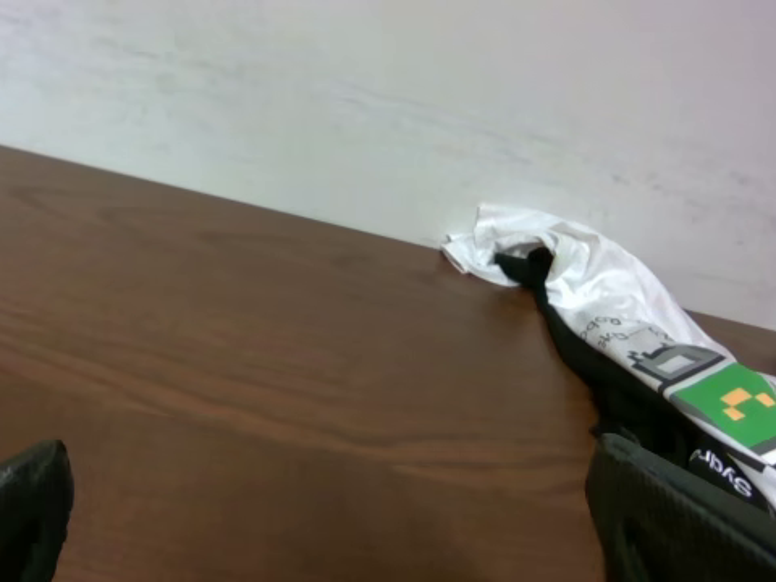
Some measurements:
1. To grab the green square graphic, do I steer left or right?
right
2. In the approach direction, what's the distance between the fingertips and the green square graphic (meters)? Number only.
0.195
